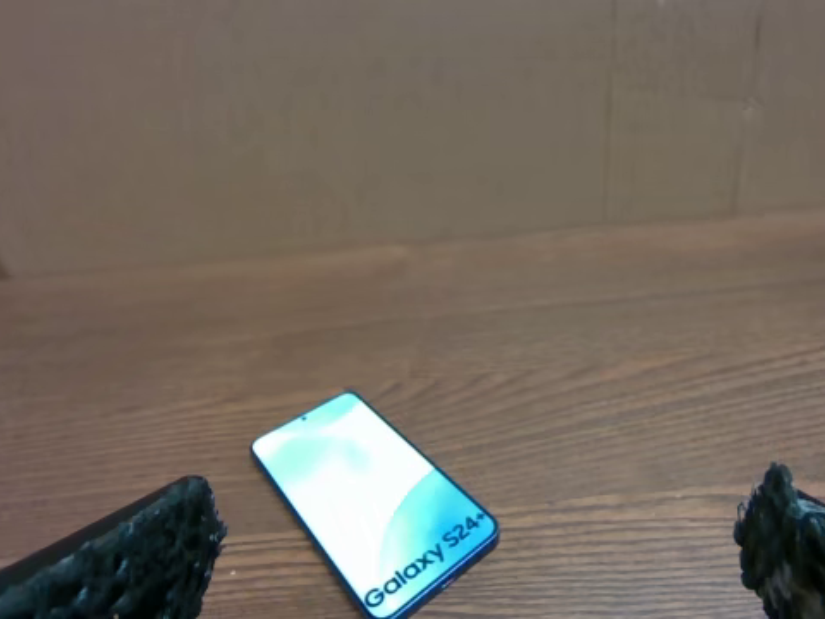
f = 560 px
Determine the axial distance between the fingertips and the phone at [399, 527]. [m] 0.136m
On which side, left or right, of the fingers is the phone at [399, 527]? left
